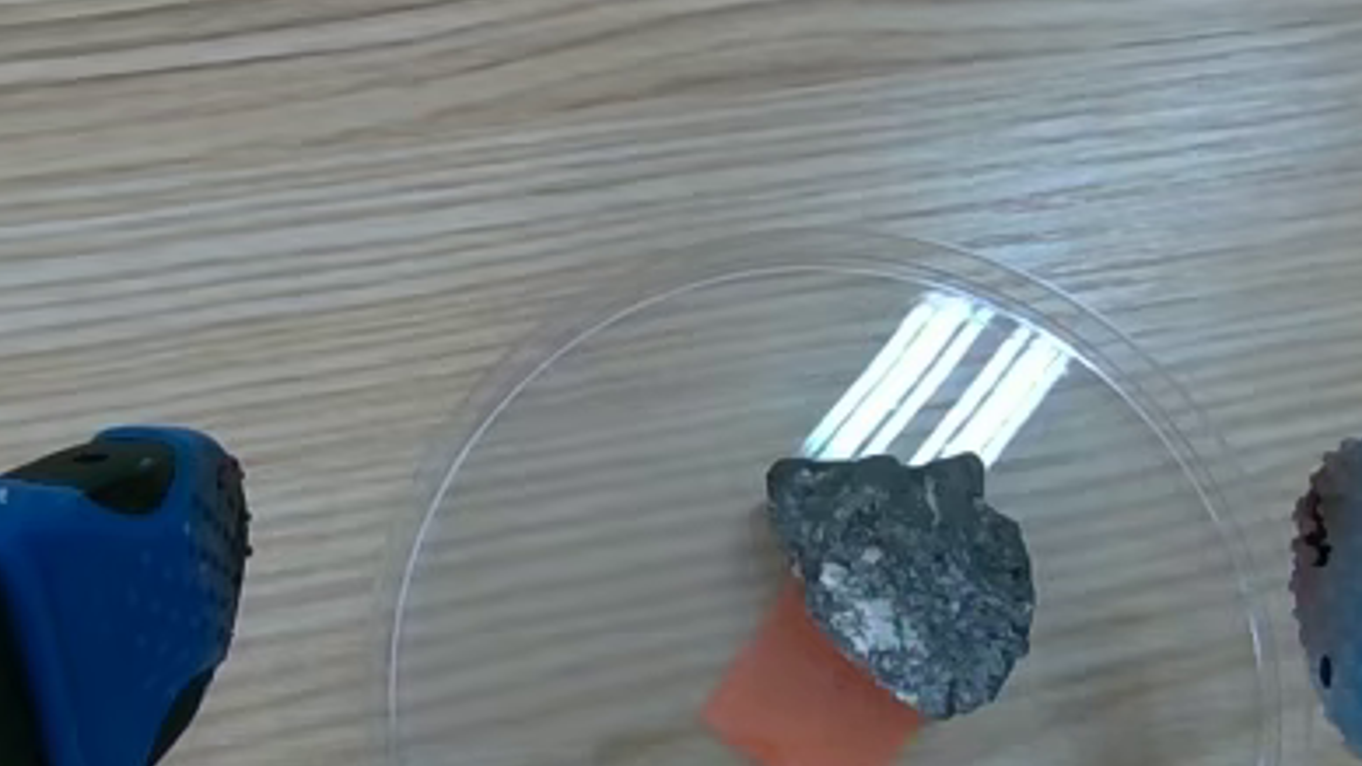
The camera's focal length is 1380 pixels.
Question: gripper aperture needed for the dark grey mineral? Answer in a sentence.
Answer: The dark grey mineral is approximately 2.3 cm in width.

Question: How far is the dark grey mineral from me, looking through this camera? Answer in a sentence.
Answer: The distance between the camera and the dark grey mineral comes out to 14.0 cm.

